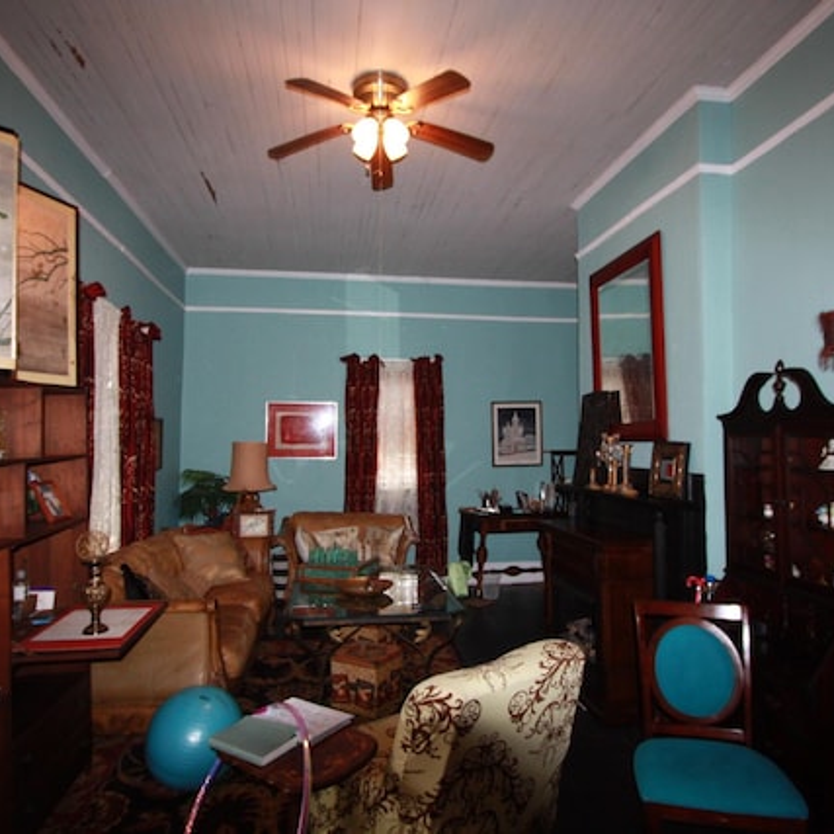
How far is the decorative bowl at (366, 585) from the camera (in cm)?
416.4
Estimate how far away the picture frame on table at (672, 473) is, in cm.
344.5
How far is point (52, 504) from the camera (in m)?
2.832
